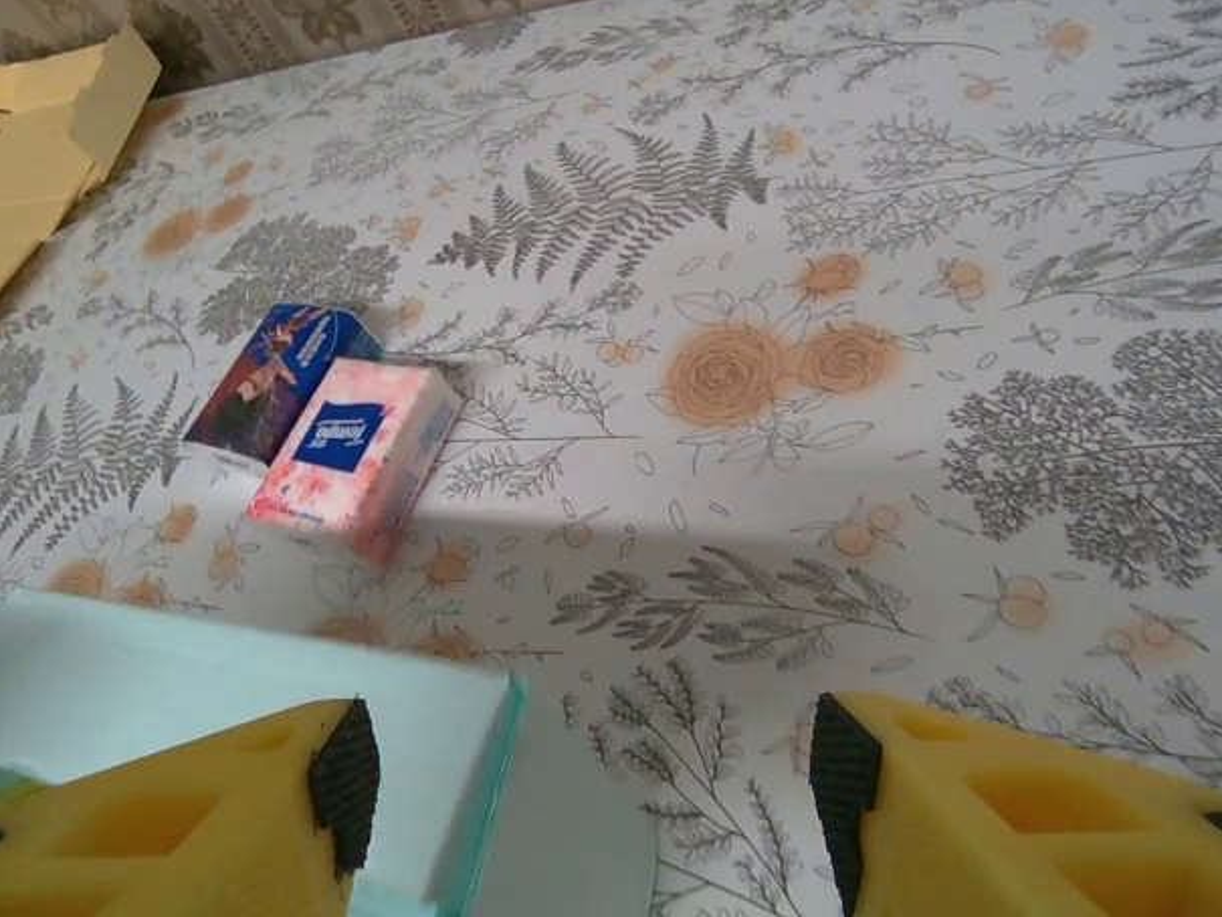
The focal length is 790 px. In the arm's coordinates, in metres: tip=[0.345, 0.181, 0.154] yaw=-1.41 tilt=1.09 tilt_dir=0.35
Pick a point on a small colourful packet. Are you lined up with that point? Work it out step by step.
Small colourful packet: at (344, 481)
Spot straight below the gripper: (776, 869)
Error right in the image ≈ -0.127 m
Error up in the image ≈ 0.124 m
Image right, in the arm's axes = (cos(yaw), sin(yaw)) = (cos(-1.41), sin(-1.41)) = (0.160, -0.987)
Image up, in the arm's axes = (-sin(yaw), cos(yaw)) = (0.987, 0.160)
Move = error right * image right + error up * image up = -0.127 * (0.160, -0.987) + 0.124 * (0.987, 0.160) = (0.102, 0.145) m
Target = tip + move = (0.345, 0.181) + (0.102, 0.145) = (0.447, 0.326) m
Distance to move = sqrt(0.102^2 + 0.145^2) = 0.177 m
Lined up (within 0.02 m)? 0.177 >= 0.02, so no
